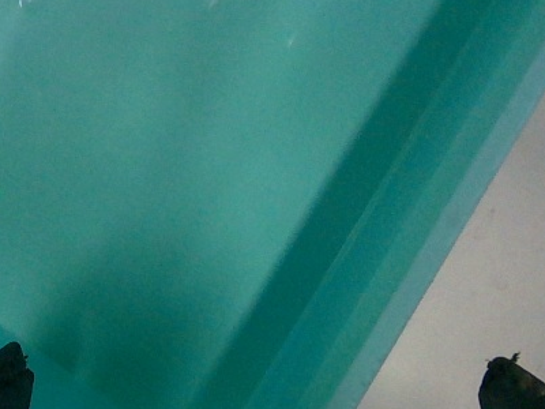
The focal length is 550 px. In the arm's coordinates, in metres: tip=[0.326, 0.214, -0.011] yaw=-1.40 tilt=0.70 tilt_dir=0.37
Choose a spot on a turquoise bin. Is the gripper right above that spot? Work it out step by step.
Turquoise bin: pixel (172, 145)
Spot straight below the gripper: (275, 348)
Offset right in the picture ≈ -0.036 m
Offset up in the picture ≈ 0.068 m
Picture right, in the arm's axes = (cos(yaw), sin(yaw)) = (cos(-1.40), sin(-1.40)) = (0.170, -0.985)
Picture up, in the arm's axes = (-sin(yaw), cos(yaw)) = (0.985, 0.170)
Move = offset right × picture right + offset up × picture up = -0.036 × (0.170, -0.985) + 0.068 × (0.985, 0.170) = (0.061, 0.047) m
Goal = tip + move = (0.326, 0.214) + (0.061, 0.047) = (0.387, 0.261) m
Length of the move = √(0.061² + 0.047²) = 0.077 m
Lined up (within 0.02 m)? 0.077 ≥ 0.02, so no
